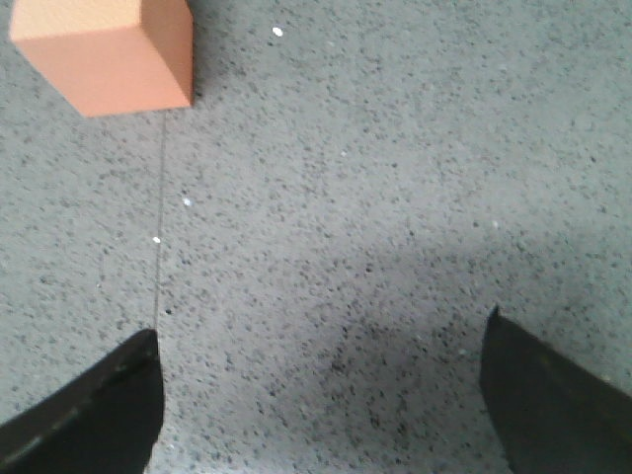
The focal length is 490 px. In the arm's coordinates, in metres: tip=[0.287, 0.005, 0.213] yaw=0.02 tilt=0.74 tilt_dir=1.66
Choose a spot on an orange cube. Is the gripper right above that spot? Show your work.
Orange cube: at (117, 56)
Going straight down, the gripper lands at: (340, 387)
Error right in the image ~ -0.096 m
Error up in the image ~ 0.144 m
Image right, in the arm's axes = (cos(yaw), sin(yaw)) = (cos(0.02), sin(0.02)) = (1.000, 0.020)
Image up, in the arm's axes = (-sin(yaw), cos(yaw)) = (-0.020, 1.000)
Move = error right * image right + error up * image up = -0.096 * (1.000, 0.020) + 0.144 * (-0.020, 1.000) = (-0.099, 0.142) m
Target = tip + move = (0.287, 0.005) + (-0.099, 0.142) = (0.188, 0.147) m
Length of the move = sqrt((-0.099)**2 + 0.142**2) = 0.173 m
Lined up (within 0.02 m)? 0.173 >= 0.02, so no
